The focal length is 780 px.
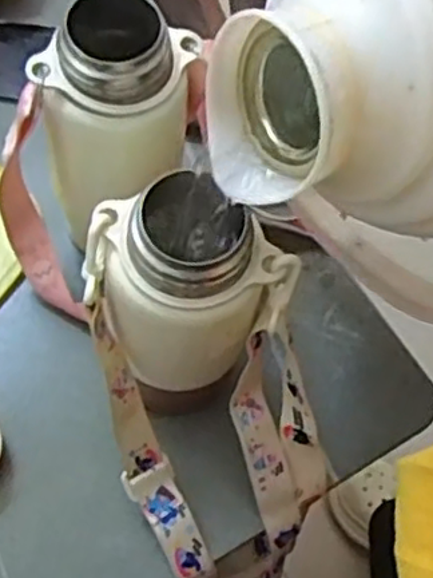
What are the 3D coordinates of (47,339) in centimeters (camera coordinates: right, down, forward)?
(-11.4, 3.4, 51.5)

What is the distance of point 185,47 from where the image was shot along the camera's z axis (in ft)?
1.437

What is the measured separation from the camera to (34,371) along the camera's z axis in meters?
0.505

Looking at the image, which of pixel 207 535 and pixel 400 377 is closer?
pixel 207 535

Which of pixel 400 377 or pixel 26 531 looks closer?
pixel 26 531

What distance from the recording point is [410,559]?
0.278 metres

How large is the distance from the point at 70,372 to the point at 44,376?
0.017 metres

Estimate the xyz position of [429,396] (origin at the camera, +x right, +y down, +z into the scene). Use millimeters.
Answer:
(143, 74, 528)

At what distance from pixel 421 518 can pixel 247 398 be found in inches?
7.46

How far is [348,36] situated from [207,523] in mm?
298

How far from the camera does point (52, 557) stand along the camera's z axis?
0.453m

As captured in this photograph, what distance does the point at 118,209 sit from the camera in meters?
0.376

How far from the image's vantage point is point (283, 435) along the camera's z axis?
18.17 inches

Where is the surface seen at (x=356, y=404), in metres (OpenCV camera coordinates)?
(0.093, 0.078, 0.523)

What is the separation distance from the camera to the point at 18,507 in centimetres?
46.5

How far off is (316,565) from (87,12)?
34.67 inches

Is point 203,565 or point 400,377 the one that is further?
point 400,377

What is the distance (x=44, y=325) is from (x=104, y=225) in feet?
0.557

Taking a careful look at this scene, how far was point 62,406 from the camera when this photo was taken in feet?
1.624

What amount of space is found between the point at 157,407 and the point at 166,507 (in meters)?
0.072

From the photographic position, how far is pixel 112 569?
0.457 metres
